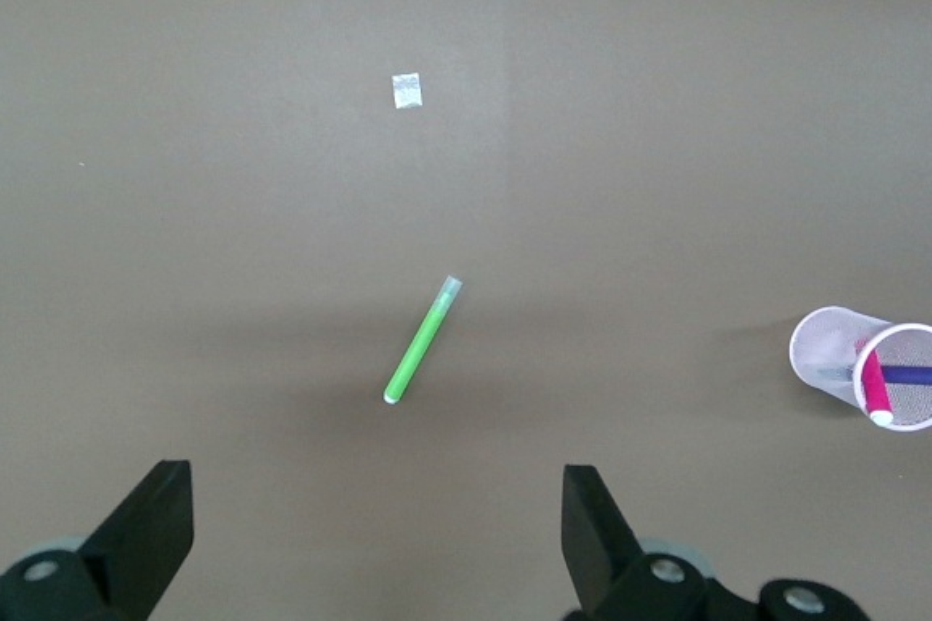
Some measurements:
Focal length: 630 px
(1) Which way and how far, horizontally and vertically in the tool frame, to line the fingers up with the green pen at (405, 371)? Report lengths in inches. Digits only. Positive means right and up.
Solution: (-0.1, -3.8)
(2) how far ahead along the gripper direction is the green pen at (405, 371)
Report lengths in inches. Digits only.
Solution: 16.2
